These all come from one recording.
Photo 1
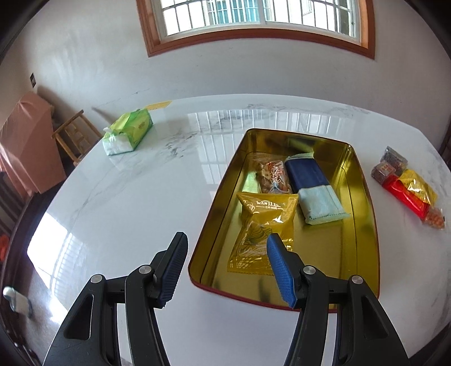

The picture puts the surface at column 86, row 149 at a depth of 121.0 cm.
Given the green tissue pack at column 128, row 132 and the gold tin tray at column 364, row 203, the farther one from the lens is the green tissue pack.
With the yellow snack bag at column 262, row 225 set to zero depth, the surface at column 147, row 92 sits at 87.4 cm.
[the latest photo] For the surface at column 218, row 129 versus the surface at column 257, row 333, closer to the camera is the surface at column 257, row 333.
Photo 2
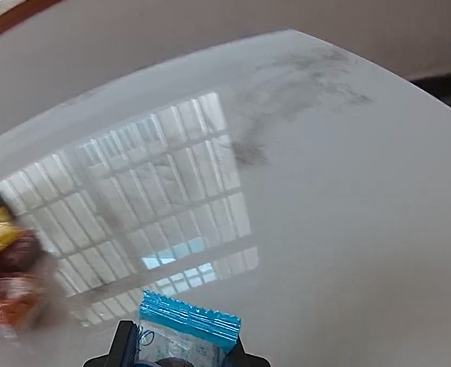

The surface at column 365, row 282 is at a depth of 15.1 cm.
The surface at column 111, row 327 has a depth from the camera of 15.8 cm.
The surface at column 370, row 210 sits 19.0 cm from the camera.
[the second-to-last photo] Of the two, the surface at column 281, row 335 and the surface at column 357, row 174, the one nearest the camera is the surface at column 281, row 335.
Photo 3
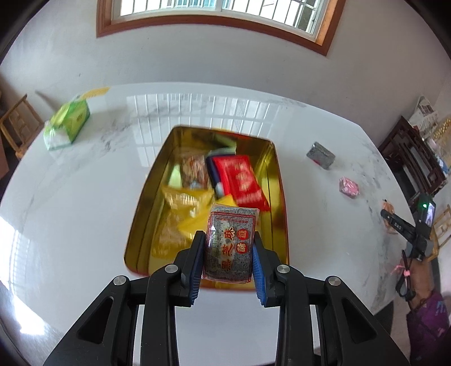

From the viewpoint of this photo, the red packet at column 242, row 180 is 24.3 cm away.
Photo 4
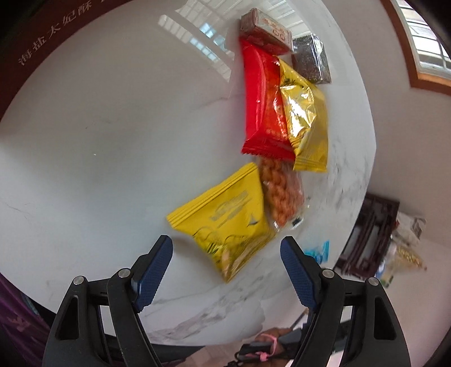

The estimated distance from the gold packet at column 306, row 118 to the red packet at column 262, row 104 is 4.8 cm.
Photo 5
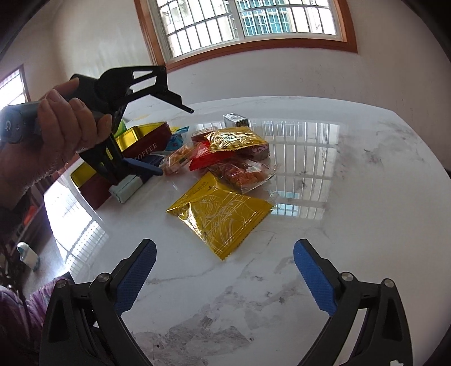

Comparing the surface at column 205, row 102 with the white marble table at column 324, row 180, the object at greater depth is the surface at column 205, row 102.
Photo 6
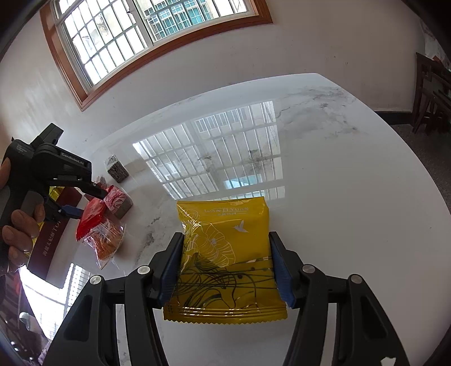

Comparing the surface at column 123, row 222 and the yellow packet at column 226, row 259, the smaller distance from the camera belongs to the yellow packet at column 226, row 259.
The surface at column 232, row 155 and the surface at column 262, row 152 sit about 3.8 cm from each other.
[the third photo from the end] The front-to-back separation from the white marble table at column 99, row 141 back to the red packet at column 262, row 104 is 3.6 cm.
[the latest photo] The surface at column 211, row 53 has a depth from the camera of 77.2 cm.
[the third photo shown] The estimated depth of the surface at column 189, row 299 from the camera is 6.2 cm.
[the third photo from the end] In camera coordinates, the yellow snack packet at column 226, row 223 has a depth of 15.0 cm.
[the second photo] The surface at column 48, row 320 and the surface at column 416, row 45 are 172.4 cm apart.
